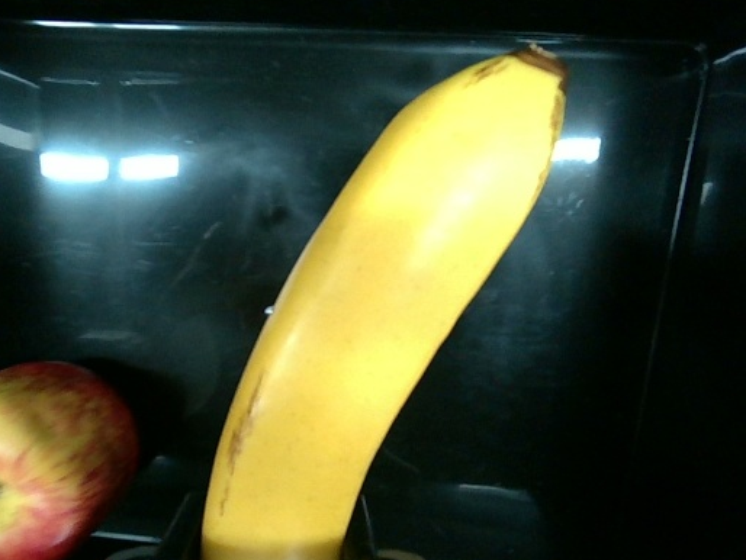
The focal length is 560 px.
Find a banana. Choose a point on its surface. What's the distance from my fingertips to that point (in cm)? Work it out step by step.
Where the fingertips would meet: pixel (274, 545), depth: about 16.4 cm
Banana: pixel (441, 195), depth: about 10.4 cm
Forward = object depth - fingertip depth = 10.4 - 16.4 = -6.0 cm
Right of the fingertips: about 3.5 cm
Down from the fingertips: about -8.8 cm
Straight-line distance = sqrt(forward^2 + right^2 + down^2) = sqrt((-6.0)^2 + 3.5^2 + (-8.8)^2) = 11.2 cm
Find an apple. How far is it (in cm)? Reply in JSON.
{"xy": [19, 467], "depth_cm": 17.9}
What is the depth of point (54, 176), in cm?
22.5
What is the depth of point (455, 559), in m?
0.24
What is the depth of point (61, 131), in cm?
22.1
